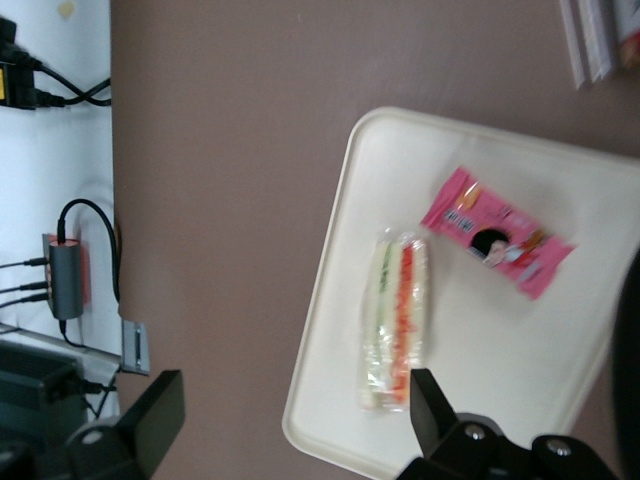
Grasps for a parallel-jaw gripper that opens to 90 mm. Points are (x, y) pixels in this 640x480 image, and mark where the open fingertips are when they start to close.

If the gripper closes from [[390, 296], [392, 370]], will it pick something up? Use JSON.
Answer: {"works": false, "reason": "too_narrow"}

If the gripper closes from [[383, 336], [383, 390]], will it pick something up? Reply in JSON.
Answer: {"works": false, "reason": "too_narrow"}

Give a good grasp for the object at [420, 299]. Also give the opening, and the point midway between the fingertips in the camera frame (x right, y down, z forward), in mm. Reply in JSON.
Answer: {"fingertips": [[351, 328], [433, 340]], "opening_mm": 74, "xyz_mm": [61, 85, 351]}

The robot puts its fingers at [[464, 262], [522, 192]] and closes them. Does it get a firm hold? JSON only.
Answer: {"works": true}

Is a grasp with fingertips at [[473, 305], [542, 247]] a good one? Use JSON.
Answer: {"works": false, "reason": "finger_hits_object"}

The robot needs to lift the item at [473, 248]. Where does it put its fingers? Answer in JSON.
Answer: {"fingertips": [[468, 261], [520, 195]]}

